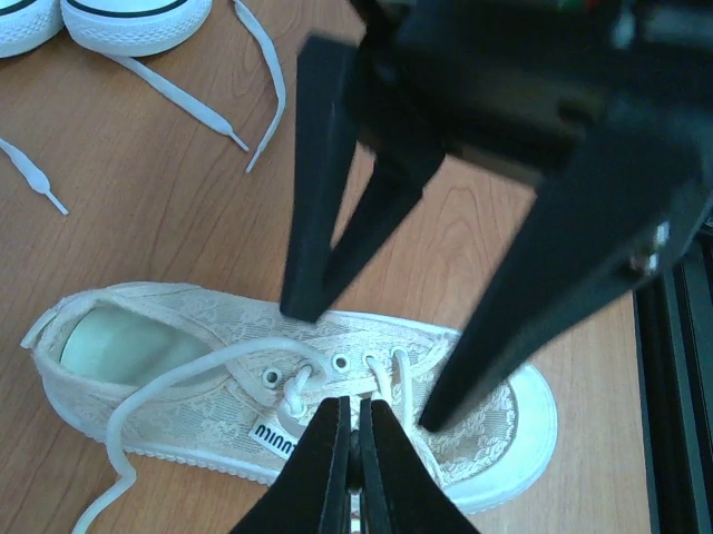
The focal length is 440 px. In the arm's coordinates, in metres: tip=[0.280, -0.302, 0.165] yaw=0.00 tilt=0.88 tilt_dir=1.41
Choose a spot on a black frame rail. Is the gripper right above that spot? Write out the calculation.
Black frame rail: pixel (674, 402)
Spot straight below the gripper: (355, 426)
Offset right in the image ~ 0.245 m
Offset up in the image ~ 0.031 m
Image right, in the arm's axes = (cos(yaw), sin(yaw)) = (cos(0.00), sin(0.00)) = (1.000, 0.000)
Image up, in the arm's axes = (-sin(yaw), cos(yaw)) = (0.000, 1.000)
Move = offset right * image right + offset up * image up = 0.245 * (1.000, 0.000) + 0.031 * (0.000, 1.000) = (0.245, 0.031) m
Goal = tip + move = (0.280, -0.302) + (0.245, 0.031) = (0.525, -0.271) m
Distance to move = sqrt(0.245**2 + 0.031**2) = 0.247 m
Lined up (within 0.02 m)? 0.247 >= 0.02, so no
